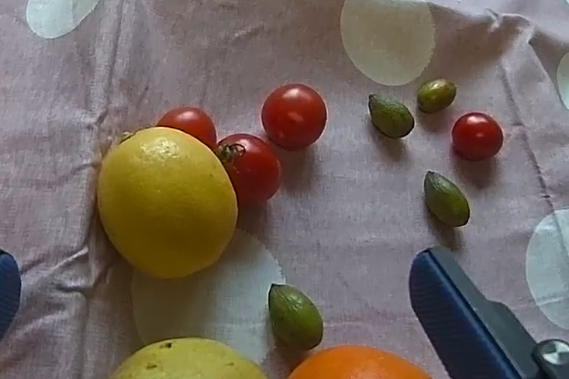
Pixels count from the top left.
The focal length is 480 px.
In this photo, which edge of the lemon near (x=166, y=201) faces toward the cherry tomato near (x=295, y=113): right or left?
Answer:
Right
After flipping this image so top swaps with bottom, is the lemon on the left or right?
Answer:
Left
